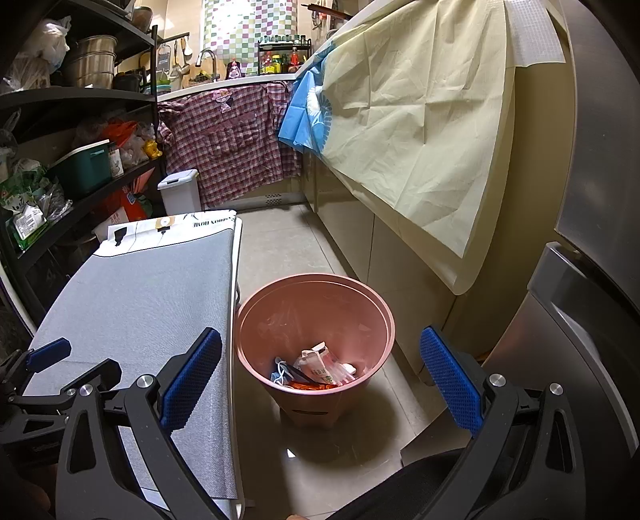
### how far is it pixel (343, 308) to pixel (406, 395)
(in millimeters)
Approximately 285 millimeters.

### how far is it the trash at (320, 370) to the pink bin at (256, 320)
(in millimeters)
Approximately 162 millimeters.

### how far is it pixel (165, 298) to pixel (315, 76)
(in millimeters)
Approximately 870 millimeters.

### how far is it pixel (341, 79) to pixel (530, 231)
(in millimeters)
Approximately 485 millimeters.

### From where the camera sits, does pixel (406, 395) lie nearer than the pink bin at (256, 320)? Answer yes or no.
No.

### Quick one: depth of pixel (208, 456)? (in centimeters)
Approximately 16.1 centimeters.

